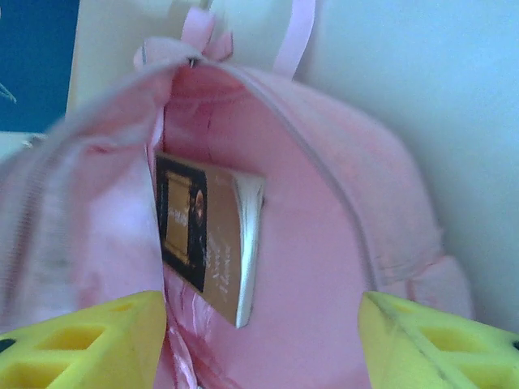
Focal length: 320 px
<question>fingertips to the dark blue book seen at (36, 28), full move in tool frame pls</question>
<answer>It's 260 mm to the left, 80 mm up and 341 mm forward.</answer>
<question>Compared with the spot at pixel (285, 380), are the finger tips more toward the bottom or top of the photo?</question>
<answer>The finger tips are nearer the top of the photo than the spot at pixel (285, 380).</answer>
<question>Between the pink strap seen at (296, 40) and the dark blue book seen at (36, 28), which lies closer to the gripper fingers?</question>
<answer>It would be the pink strap.</answer>
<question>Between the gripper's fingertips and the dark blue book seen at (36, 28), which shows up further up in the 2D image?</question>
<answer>The dark blue book seen at (36, 28) is further up in the 2D image.</answer>
